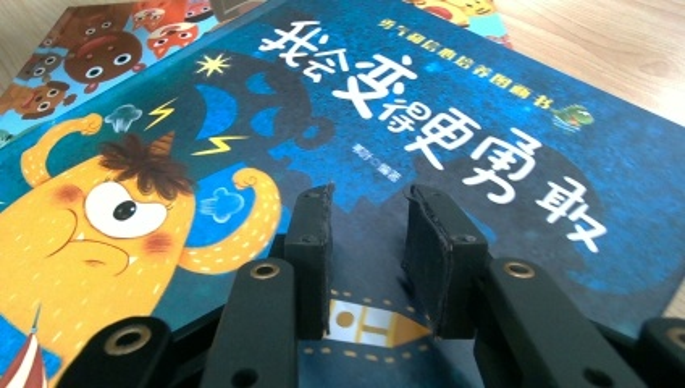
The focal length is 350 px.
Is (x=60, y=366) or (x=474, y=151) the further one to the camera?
(x=474, y=151)

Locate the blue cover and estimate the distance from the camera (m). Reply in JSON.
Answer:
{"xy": [404, 122], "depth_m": 0.140}

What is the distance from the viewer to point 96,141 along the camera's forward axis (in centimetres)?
14.9

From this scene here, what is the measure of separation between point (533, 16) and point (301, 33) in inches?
5.88

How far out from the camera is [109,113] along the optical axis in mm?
158

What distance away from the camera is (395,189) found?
12.4 cm

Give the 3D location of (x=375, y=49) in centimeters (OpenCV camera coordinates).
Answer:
(1.6, -6.9, 16.7)

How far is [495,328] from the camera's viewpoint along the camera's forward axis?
65 mm

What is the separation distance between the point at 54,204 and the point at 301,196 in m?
0.108

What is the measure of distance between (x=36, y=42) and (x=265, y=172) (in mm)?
241

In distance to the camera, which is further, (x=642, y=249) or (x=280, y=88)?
(x=280, y=88)

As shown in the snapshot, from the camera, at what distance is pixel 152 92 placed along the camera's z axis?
0.163 metres

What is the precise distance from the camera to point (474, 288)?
0.071 meters

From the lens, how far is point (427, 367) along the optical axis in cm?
9.3

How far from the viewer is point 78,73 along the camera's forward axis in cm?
18.9

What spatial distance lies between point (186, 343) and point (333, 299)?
50 millimetres

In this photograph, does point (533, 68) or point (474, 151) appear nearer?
point (474, 151)

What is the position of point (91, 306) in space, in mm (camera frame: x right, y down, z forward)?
(-79, 36, 110)
